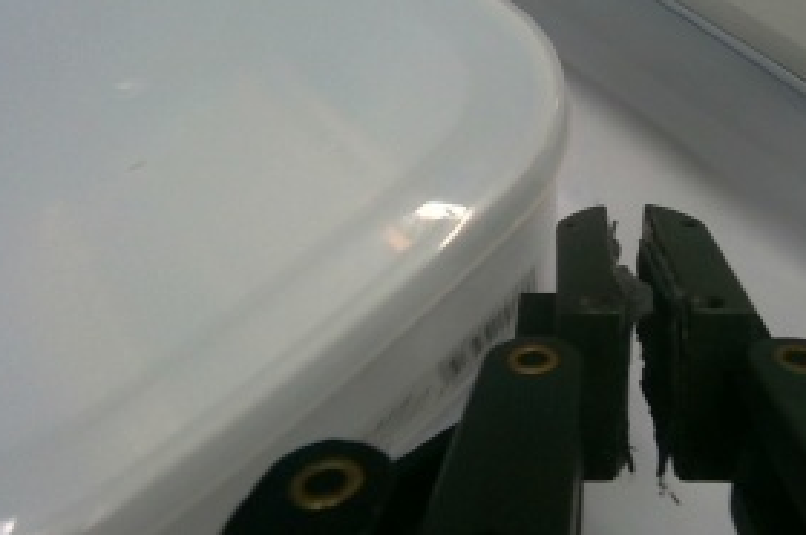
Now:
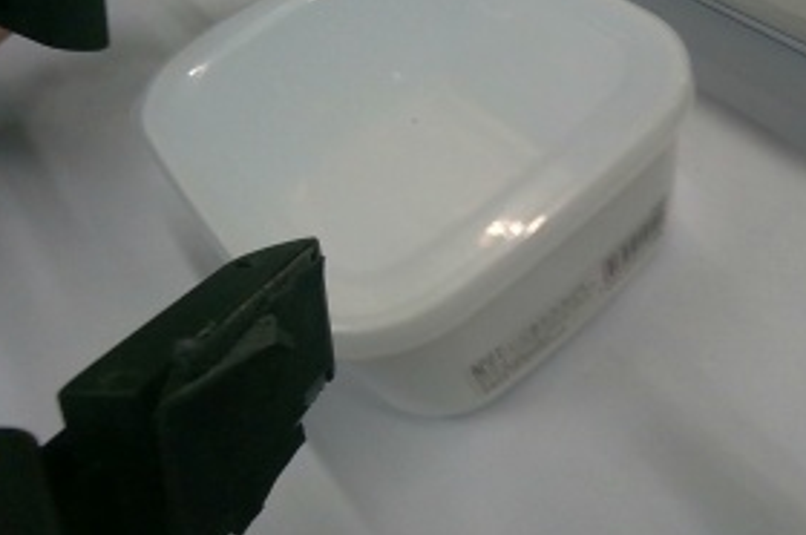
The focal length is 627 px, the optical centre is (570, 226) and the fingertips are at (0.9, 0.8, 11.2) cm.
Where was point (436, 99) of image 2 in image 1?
[184, 124]
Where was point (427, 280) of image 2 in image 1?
[99, 468]
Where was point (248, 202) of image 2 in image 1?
out of view
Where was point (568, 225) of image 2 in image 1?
[361, 354]
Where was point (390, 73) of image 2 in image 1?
[117, 82]
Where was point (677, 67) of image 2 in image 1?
[550, 84]
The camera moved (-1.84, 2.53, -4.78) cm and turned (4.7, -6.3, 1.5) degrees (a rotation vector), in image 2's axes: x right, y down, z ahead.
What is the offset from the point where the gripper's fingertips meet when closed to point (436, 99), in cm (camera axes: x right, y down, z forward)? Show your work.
Match in image 1: (184, 124)
Lens distortion: small
Without the rotation = (184, 124) rotated by (-4.7, 6.3, -1.5) degrees = (275, 189)
Shift in x = 275 − 436 = -161 px
Pixels from centre = 275 − 570 = -295 px
Depth = (focal length × move right − pixels from centre × move ahead) / shift = (627 × (-1.84) − (-295) × (-4.78)) / (-161) = (-1153.68 − 1410.1) / (-161) = -2563.78 / (-161) = 15.9 cm
Right of the camera = (x − centre x) × depth / focal length = (436 − 570) × 15.9 / 627 = -3.4 cm
Down from the camera = (y − centre y) × depth / focal length = (99 − 226) × 15.9 / 627 = -3.2 cm
Offset = (right, down, depth) − fingertips = (-3.4, -3.2, 15.9) − (0.9, 0.8, 11.2) = (-4.3, -4.0, 4.7) cm
Would closing now pinch that exact spot? no
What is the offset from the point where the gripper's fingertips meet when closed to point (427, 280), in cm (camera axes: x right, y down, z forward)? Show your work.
Match in image 1: (99, 468)
Lens distortion: small
Without the rotation = (99, 468) rotated by (-4.7, 6.3, -1.5) degrees = (192, 520)
Shift in y = 520 − 280 = 240 px
Pixels from centre = 520 − 226 = 294 px
Depth = (focal length × move down − pixels from centre × move ahead) / shift = (627 × 2.53 − 294 × (-4.78)) / 240 = (1586.31 − (-1405.32)) / 240 = 2991.63 / 240 = 12.5 cm
Right of the camera = (x − centre x) × depth / focal length = (427 − 570) × 12.5 / 627 = -2.9 cm
Down from the camera = (y − centre y) × depth / focal length = (280 − 226) × 12.5 / 627 = 1.1 cm
Offset = (right, down, depth) − fingertips = (-2.9, 1.1, 12.5) − (0.9, 0.8, 11.2) = (-3.8, 0.3, 1.3) cm
Would closing now pinch that exact spot? maybe
